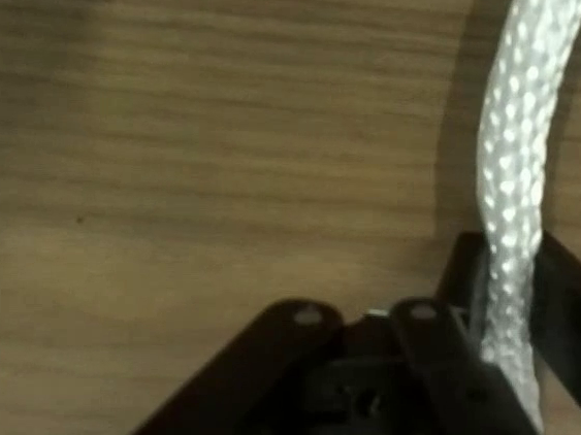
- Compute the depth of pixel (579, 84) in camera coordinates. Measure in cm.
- about 15.7cm
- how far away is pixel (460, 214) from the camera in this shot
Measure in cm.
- about 16.9cm
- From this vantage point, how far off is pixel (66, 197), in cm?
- about 17.2cm
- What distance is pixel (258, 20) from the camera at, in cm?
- about 15.6cm
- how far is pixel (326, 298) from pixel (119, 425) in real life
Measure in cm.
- about 6.0cm
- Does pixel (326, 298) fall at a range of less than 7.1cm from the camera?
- no
